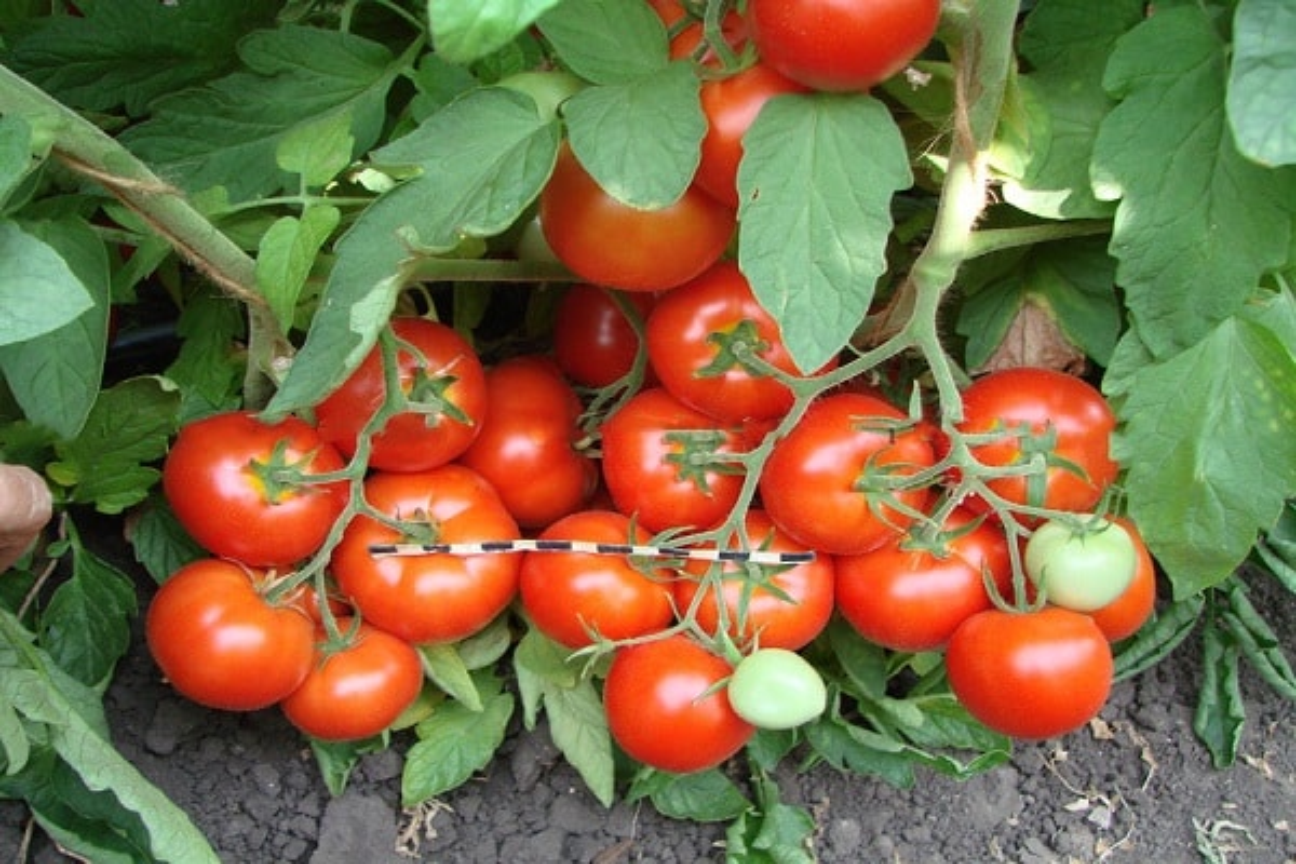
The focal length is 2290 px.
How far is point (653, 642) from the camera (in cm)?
106.2
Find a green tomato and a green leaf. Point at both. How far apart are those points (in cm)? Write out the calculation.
Green tomato: pixel (1081, 562), depth ≈ 101.6 cm
Green leaf: pixel (424, 219), depth ≈ 95.5 cm
Gap across the image ≈ 32.1 cm
Depth gap = 101.6 - 95.5 = 6.1 cm
Distance = √(gap across the image² + depth gap²) = √(32.1² + 6.1²) = 32.7 cm
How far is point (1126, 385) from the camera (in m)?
1.033
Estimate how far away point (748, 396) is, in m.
1.045
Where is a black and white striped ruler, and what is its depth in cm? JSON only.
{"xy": [590, 549], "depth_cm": 106.3}
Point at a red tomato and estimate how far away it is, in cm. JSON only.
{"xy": [629, 232], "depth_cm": 99.1}
